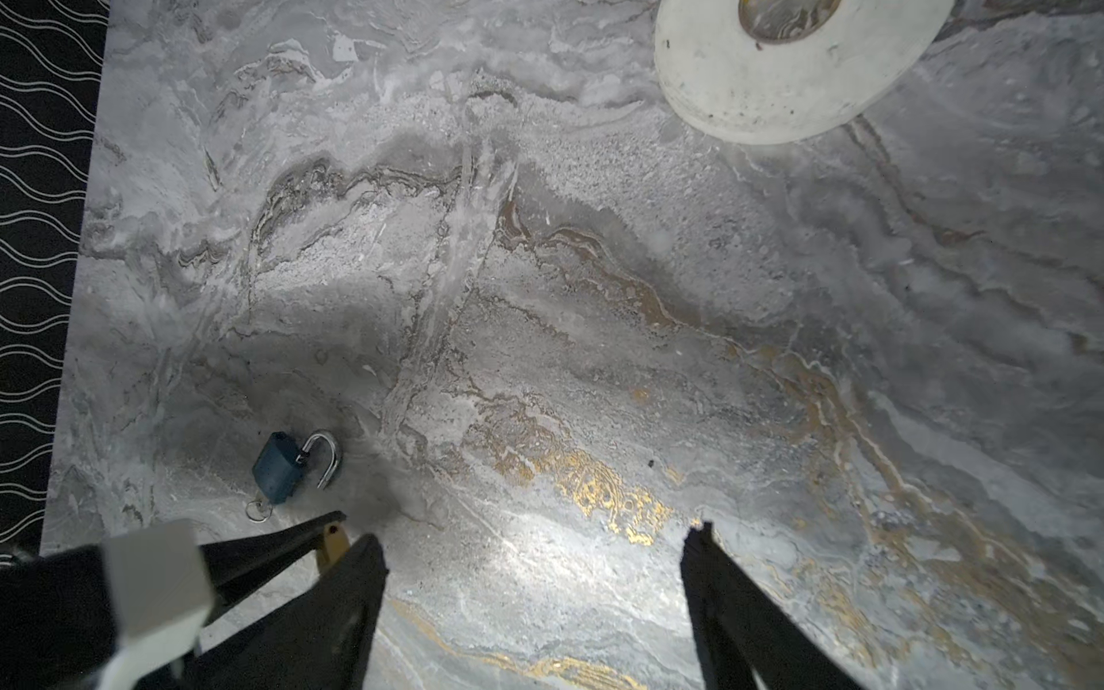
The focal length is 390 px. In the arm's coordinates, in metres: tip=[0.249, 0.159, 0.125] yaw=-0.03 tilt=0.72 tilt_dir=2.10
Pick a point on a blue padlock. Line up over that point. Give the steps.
Blue padlock: at (278, 469)
Going straight down, the gripper lands at: (623, 467)
Gap right in the image ≈ -0.250 m
Gap up in the image ≈ -0.016 m
Image right, in the arm's axes = (cos(yaw), sin(yaw)) = (cos(-0.03), sin(-0.03)) = (1.000, -0.030)
Image up, in the arm's axes = (-sin(yaw), cos(yaw)) = (0.030, 1.000)
Move = gap right × image right + gap up × image up = -0.250 × (1.000, -0.030) + (-0.016) × (0.030, 1.000) = (-0.250, -0.009) m
Goal = tip + move = (0.249, 0.159) + (-0.250, -0.009) = (-0.001, 0.150) m
Distance to move = √((-0.250)² + (-0.009)²) = 0.250 m
Lined up already (within 0.02 m)? 0.250 ≥ 0.02, so no
